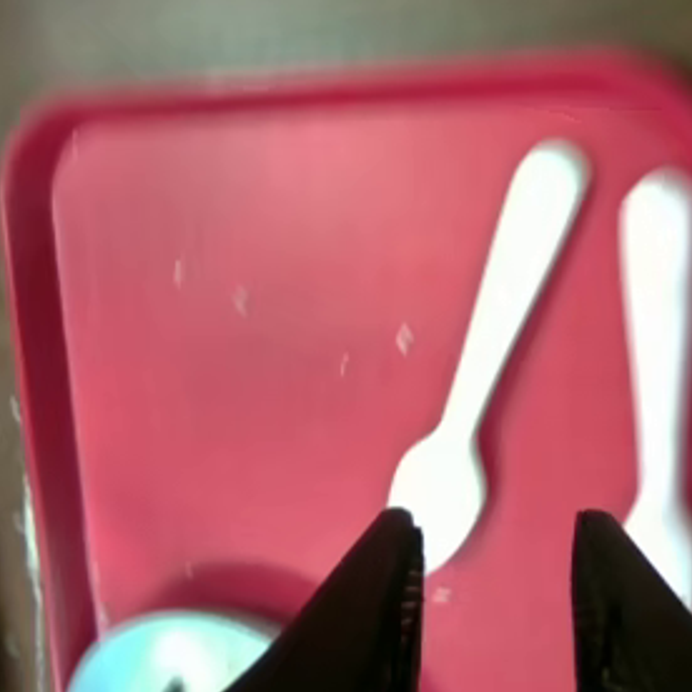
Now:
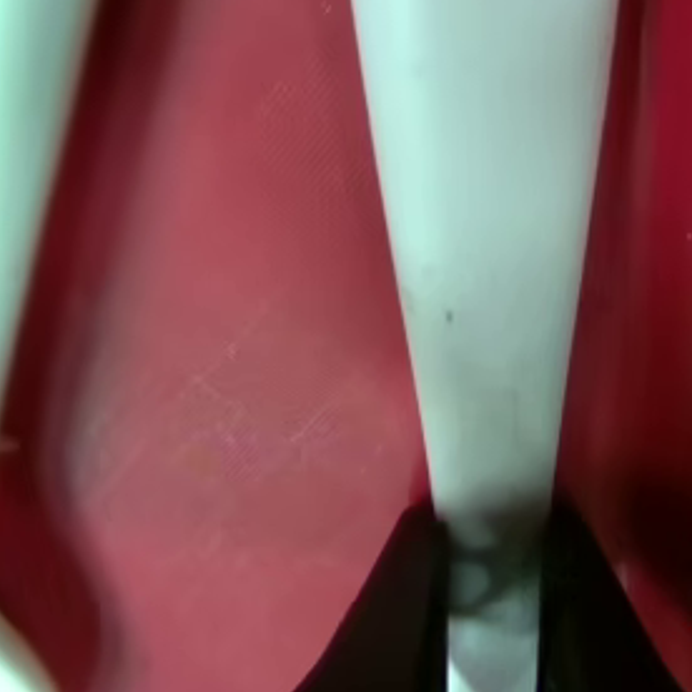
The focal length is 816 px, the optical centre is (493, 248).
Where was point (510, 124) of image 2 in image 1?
[663, 306]
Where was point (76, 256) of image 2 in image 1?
[534, 337]
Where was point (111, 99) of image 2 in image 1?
[555, 291]
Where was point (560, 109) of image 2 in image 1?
[677, 303]
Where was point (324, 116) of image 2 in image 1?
[613, 301]
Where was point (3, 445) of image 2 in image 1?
[494, 399]
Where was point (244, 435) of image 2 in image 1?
[573, 403]
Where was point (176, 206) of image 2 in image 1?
[567, 324]
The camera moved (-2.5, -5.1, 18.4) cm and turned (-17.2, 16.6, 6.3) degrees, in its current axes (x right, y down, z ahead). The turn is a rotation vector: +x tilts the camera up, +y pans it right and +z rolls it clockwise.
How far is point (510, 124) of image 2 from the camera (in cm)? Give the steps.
In image 1: (663, 306)
Lens distortion: small
With the camera's turn undone = (663, 306) rotated by (17.2, -16.6, -6.3) degrees = (416, 51)
Shift in x = 416 - 510 = -94 px
Pixels from centre = 416 - 493 = -77 px
Depth = (focal length * move right - pixels from centre * move ahead) / shift = (816 * (-2.5) - (-77) * 18.4) / (-94) = (-2040 - (-1416.8)) / (-94) = -623.2 / (-94) = 6.6 cm
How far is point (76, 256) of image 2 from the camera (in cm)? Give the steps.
In image 1: (534, 337)
Lens distortion: small
With the camera's turn undone = (534, 337) rotated by (17.2, -16.6, -6.3) degrees = (287, 96)
Shift in x = 287 - 76 = 211 px
Pixels from centre = 287 - 493 = -206 px
Depth = (focal length * move right - pixels from centre * move ahead) / shift = (816 * (-2.5) - (-206) * 18.4) / 211 = (-2040 - (-3790.4)) / 211 = 1750.4 / 211 = 8.3 cm
